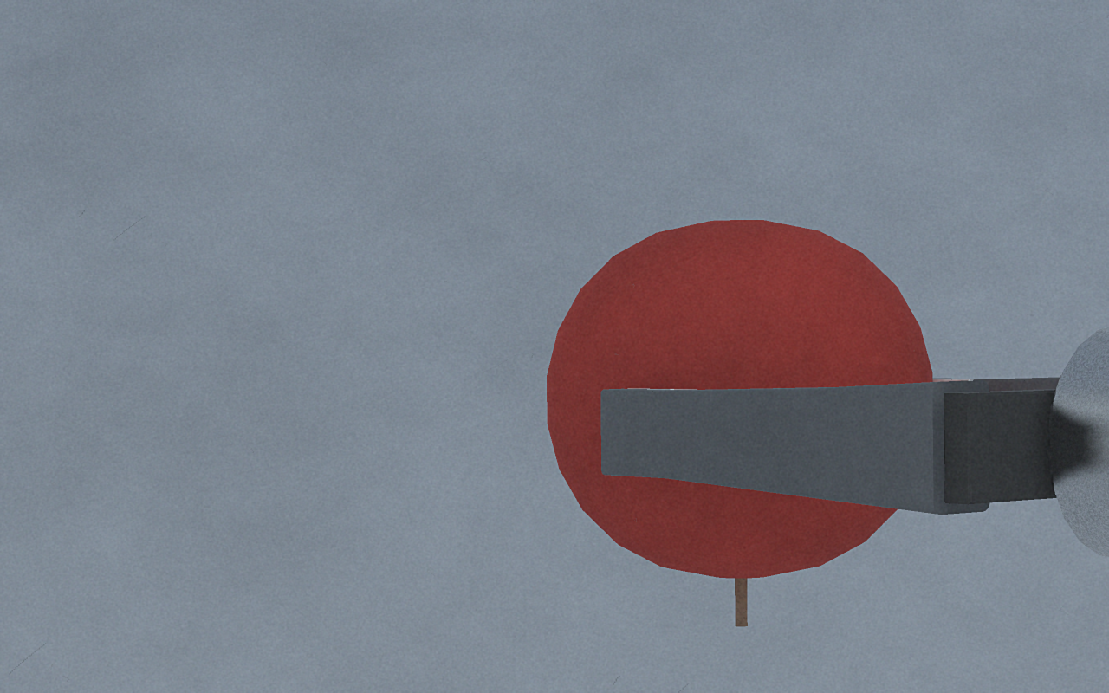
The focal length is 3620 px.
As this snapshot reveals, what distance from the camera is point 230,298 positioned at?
3.684 feet

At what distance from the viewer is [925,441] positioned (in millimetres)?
612

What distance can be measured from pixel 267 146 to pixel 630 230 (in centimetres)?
12.4

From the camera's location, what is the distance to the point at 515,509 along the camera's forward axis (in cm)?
105.9

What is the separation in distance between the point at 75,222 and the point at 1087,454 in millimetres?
591

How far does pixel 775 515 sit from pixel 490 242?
0.448 m

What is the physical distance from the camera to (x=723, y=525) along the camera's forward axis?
70.6 centimetres

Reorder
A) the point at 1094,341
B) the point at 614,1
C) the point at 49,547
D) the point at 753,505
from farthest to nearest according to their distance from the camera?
the point at 614,1, the point at 49,547, the point at 753,505, the point at 1094,341

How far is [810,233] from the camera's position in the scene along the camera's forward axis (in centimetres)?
72.4

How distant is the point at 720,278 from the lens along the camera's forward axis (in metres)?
0.706

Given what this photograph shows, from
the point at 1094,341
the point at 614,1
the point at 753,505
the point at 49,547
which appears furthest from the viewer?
the point at 614,1

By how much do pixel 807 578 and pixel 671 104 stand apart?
21.4cm

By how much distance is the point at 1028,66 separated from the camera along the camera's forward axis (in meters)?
1.208

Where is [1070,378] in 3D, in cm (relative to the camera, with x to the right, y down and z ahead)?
(8.8, 0.6, 61.8)

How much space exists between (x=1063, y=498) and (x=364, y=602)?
440 millimetres

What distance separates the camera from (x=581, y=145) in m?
1.177

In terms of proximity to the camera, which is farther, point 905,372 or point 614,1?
point 614,1

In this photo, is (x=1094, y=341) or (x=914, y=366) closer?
(x=1094, y=341)

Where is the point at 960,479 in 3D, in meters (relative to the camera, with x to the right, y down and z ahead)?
(0.068, 0.022, 0.609)

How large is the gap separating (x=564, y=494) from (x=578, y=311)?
0.343 metres

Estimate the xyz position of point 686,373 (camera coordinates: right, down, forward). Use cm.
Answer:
(2.5, 0.5, 69.9)

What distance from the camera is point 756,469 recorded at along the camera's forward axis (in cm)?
65.2
